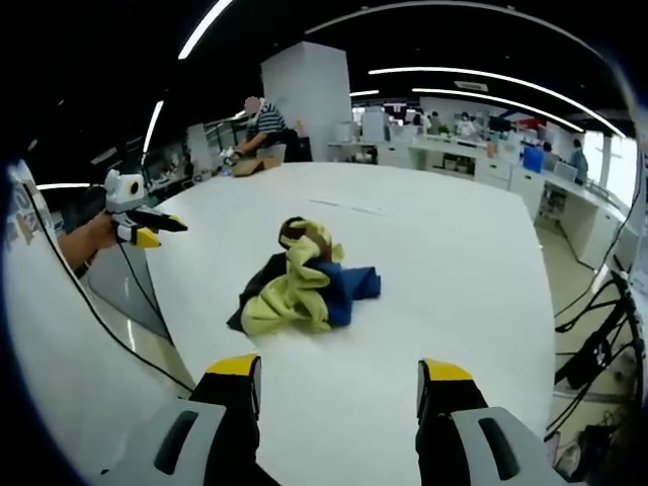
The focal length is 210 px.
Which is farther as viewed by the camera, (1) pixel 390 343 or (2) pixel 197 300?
(2) pixel 197 300

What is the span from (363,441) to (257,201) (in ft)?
2.721

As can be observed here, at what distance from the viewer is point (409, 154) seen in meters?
2.094

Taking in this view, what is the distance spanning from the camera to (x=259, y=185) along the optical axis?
1.017 metres

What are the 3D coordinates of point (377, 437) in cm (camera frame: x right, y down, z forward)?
(4.4, 18.6, 16.1)

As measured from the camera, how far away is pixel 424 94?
4.227 m

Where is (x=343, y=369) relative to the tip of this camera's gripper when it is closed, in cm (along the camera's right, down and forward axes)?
(0.0, 8.0, 10.9)

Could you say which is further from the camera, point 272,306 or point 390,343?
point 272,306

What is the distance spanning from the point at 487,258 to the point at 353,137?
8.444ft

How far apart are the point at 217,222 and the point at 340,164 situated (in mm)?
834

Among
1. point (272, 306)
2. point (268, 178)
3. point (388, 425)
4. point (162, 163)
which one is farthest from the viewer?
point (162, 163)

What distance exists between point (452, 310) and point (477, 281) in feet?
0.309

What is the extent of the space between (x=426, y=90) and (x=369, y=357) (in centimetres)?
656.9

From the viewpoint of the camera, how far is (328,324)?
0.294m

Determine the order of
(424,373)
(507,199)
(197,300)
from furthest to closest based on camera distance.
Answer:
(507,199) → (197,300) → (424,373)

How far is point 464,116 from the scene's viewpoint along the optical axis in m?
3.977

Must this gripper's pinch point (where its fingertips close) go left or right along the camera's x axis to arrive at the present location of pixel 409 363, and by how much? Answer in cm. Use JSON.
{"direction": "right", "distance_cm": 8.1}

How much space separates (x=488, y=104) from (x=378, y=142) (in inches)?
179.66

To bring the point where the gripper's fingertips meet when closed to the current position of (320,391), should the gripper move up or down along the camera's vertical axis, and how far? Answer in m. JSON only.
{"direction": "down", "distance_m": 0.099}

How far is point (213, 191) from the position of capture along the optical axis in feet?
3.717

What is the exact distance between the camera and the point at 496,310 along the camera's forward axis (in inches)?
10.48

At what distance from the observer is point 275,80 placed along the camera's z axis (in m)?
2.340

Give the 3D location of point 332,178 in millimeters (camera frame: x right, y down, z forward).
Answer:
(-8, -367, 940)

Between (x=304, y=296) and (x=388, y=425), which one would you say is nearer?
(x=388, y=425)

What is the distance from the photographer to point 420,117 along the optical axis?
3.408 m

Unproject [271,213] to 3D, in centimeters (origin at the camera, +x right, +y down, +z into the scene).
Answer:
(-20.4, -14.7, 66.7)

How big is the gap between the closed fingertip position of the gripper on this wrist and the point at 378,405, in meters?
0.130
